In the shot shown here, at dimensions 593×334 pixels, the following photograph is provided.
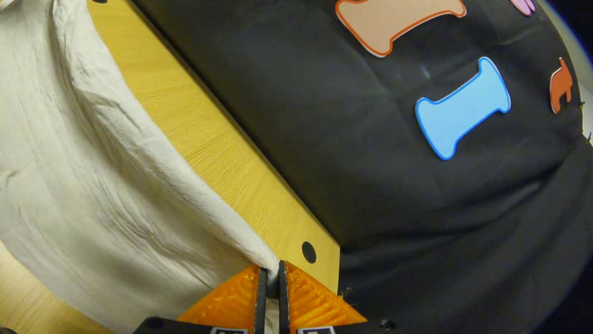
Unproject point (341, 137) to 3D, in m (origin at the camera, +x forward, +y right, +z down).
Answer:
(0.478, 0.096, -0.071)

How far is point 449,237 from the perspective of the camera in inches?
23.63

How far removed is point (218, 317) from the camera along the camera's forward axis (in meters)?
0.07

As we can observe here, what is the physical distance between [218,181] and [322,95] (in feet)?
0.92

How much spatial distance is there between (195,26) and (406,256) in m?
0.96

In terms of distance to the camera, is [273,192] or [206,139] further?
[273,192]

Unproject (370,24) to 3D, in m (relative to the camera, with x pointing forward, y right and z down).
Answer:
(0.366, 0.160, -0.322)

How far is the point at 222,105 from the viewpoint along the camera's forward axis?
20.25 inches

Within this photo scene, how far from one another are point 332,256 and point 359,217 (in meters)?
0.14

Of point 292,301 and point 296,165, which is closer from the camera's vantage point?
point 292,301

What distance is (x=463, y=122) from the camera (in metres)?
0.42

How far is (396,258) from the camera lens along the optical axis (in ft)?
2.12

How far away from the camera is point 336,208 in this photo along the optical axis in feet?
1.86

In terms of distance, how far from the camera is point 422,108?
1.398ft

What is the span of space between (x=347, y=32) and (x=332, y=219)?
1.669 ft

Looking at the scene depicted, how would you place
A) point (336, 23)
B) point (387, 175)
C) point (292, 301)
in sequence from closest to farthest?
1. point (292, 301)
2. point (336, 23)
3. point (387, 175)

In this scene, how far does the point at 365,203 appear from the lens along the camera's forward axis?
543 millimetres

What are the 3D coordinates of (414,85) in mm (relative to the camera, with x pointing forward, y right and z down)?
(416, 253, -192)

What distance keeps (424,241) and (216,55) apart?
32.22 inches

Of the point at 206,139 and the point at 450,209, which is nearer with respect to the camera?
the point at 206,139

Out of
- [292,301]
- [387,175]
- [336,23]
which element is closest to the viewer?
[292,301]

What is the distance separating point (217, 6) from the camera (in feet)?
1.28

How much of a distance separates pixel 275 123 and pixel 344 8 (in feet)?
1.06
